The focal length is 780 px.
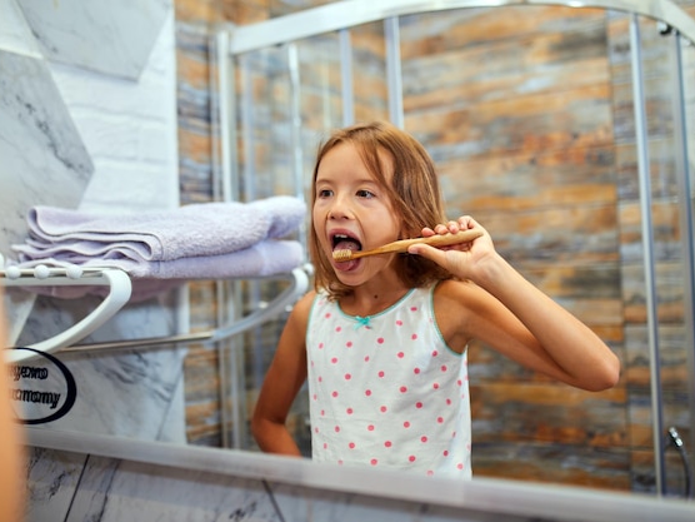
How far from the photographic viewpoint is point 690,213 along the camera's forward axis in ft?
4.88

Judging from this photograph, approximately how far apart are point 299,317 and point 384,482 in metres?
0.44

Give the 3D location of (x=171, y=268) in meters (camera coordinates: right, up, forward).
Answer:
(-0.25, -0.01, 1.09)

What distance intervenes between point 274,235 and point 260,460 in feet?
1.92

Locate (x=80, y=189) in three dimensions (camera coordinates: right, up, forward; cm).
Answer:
(-43, 11, 126)

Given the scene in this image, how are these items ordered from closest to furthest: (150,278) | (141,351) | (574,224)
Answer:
(150,278)
(141,351)
(574,224)

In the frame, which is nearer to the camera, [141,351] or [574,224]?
[141,351]

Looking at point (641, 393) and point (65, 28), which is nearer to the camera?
point (65, 28)

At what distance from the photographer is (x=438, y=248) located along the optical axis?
2.87 ft

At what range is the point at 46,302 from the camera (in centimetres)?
116

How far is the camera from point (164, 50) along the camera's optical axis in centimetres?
145

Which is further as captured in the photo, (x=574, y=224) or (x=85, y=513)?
(x=574, y=224)

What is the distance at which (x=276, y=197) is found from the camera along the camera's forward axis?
55.9 inches

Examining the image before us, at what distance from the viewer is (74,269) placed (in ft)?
3.32

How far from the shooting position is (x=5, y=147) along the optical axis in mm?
1122

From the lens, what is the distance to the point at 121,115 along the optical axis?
4.43 ft

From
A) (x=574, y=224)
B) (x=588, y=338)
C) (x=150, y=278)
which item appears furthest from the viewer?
(x=574, y=224)

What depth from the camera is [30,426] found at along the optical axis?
3.09ft

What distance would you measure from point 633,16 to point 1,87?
112 cm

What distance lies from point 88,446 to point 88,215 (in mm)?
411

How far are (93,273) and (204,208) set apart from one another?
0.23m

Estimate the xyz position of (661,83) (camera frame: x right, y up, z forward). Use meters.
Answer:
(0.61, 0.34, 1.50)

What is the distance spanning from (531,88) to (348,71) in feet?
2.10
